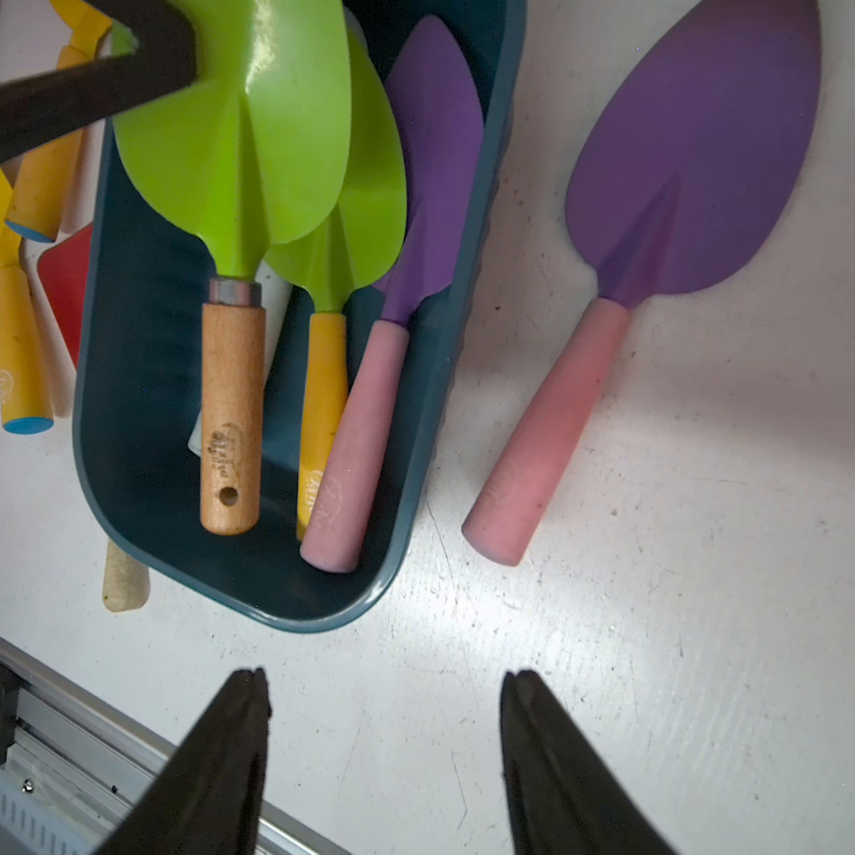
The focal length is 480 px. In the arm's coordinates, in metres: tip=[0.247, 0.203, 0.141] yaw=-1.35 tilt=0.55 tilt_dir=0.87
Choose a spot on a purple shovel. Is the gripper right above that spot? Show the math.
Purple shovel: pixel (686, 169)
Where the gripper would land: (482, 559)
Error right in the image ≈ 0.070 m
Error up in the image ≈ 0.139 m
Image right, in the arm's axes = (cos(yaw), sin(yaw)) = (cos(-1.35), sin(-1.35)) = (0.219, -0.976)
Image up, in the arm's axes = (-sin(yaw), cos(yaw)) = (0.976, 0.219)
Move = error right * image right + error up * image up = 0.070 * (0.219, -0.976) + 0.139 * (0.976, 0.219) = (0.151, -0.038) m
Target = tip + move = (0.247, 0.203) + (0.151, -0.038) = (0.398, 0.165) m
Distance to move = sqrt(0.151^2 + (-0.038)^2) = 0.156 m
Lined up (within 0.02 m)? 0.156 >= 0.02, so no
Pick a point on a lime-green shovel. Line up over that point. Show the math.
Lime-green shovel: pixel (251, 132)
Where the gripper would land: (482, 559)
Error right in the image ≈ -0.076 m
Error up in the image ≈ 0.143 m
Image right, in the arm's axes = (cos(yaw), sin(yaw)) = (cos(-1.35), sin(-1.35)) = (0.219, -0.976)
Image up, in the arm's axes = (-sin(yaw), cos(yaw)) = (0.976, 0.219)
Move = error right * image right + error up * image up = -0.076 * (0.219, -0.976) + 0.143 * (0.976, 0.219) = (0.123, 0.105) m
Target = tip + move = (0.247, 0.203) + (0.123, 0.105) = (0.370, 0.308) m
Distance to move = sqrt(0.123^2 + 0.105^2) = 0.162 m
Already lined up (within 0.02 m)? 0.162 >= 0.02, so no
